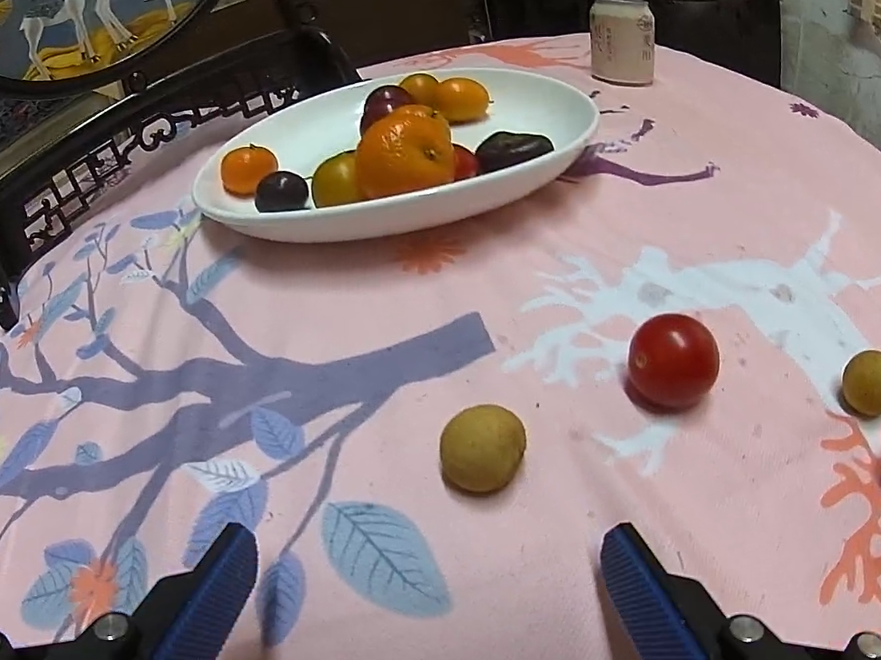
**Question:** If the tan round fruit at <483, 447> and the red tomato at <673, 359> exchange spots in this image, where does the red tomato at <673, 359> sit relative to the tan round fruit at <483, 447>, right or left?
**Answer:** left

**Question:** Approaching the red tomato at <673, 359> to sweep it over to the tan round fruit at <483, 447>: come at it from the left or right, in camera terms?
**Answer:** right

